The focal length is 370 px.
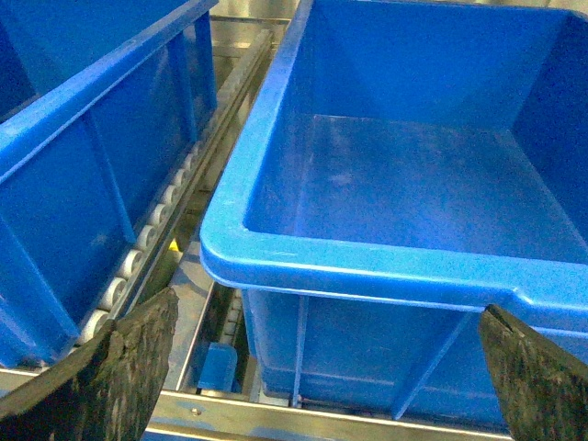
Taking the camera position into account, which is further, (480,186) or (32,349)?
(480,186)

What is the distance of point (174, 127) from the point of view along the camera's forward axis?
17.28 inches

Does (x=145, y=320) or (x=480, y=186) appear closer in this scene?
(x=145, y=320)

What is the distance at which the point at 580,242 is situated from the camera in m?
0.392

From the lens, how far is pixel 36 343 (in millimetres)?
244

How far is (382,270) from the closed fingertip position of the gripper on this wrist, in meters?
0.035

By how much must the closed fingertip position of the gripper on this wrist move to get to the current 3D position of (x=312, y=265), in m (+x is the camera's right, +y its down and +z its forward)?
(-0.002, -0.008, 0.028)

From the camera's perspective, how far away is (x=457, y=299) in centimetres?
13.0

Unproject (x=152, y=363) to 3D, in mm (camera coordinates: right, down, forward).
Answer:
(-33, 32, 85)

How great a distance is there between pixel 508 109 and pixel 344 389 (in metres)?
0.499

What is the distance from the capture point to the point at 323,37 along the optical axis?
510 mm

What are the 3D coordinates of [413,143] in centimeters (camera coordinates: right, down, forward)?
(17.5, -12.0, 53.5)

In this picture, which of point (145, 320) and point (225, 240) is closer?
point (145, 320)

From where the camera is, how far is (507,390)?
3.42 inches

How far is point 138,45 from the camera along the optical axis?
299mm

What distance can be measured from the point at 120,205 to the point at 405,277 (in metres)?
0.276

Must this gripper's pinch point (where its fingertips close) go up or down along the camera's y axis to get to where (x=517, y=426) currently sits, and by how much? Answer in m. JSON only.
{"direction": "down", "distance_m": 0.025}

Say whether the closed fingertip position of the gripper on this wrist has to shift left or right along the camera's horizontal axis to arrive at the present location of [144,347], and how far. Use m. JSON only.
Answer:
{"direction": "left", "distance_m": 0.042}

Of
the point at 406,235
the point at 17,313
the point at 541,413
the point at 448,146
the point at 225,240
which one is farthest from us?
the point at 448,146

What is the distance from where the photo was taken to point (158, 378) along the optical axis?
90 mm

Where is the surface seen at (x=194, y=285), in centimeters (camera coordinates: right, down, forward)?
(-9.3, 5.5, 34.3)

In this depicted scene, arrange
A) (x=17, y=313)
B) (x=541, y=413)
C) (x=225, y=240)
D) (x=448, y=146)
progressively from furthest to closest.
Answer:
(x=448, y=146)
(x=17, y=313)
(x=225, y=240)
(x=541, y=413)

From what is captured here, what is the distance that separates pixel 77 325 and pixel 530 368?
1.014 feet

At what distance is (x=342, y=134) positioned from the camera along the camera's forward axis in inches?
21.69

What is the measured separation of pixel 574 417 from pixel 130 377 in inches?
3.48

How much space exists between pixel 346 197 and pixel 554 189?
26.0cm

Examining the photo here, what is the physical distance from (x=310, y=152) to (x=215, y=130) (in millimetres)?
137
